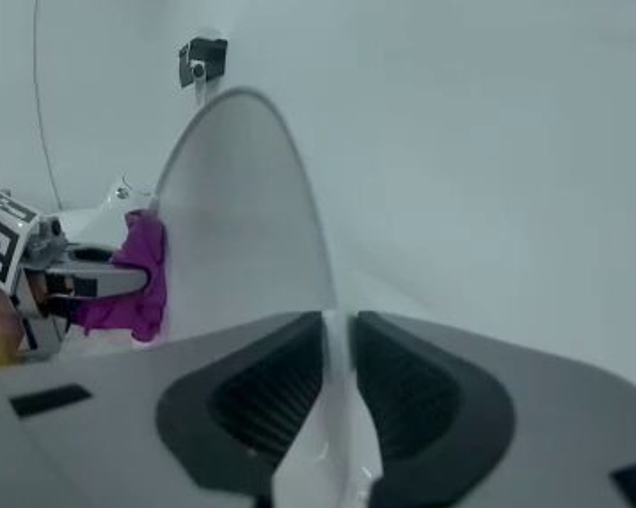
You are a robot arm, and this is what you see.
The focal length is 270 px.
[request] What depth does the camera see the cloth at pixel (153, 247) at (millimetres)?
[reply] From the viewpoint of this photo, the cloth at pixel (153, 247) is 278 millimetres away.
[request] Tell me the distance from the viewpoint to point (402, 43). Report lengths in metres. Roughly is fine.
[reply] Point (402, 43) is at a depth of 0.30 metres.
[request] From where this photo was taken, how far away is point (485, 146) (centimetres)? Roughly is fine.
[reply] The estimated depth of point (485, 146) from the camera is 28 centimetres.
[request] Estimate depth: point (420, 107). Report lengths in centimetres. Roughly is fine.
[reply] The z-distance from the camera to point (420, 107) is 32 centimetres.
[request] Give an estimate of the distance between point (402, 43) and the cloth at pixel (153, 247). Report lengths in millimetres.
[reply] A straight line from point (402, 43) to the cloth at pixel (153, 247) would be 433 millimetres long.
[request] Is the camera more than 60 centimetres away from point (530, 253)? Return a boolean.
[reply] false
